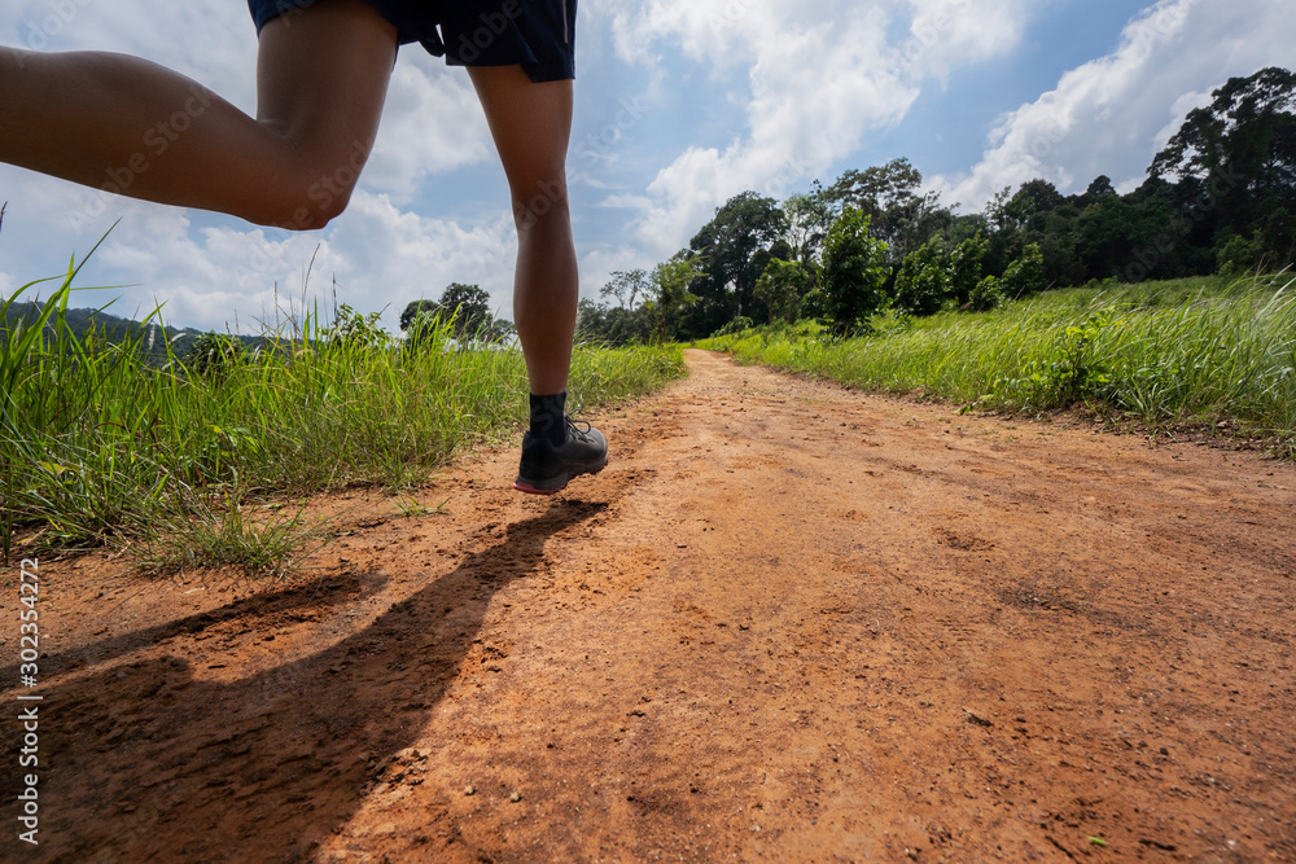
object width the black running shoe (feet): 0.4
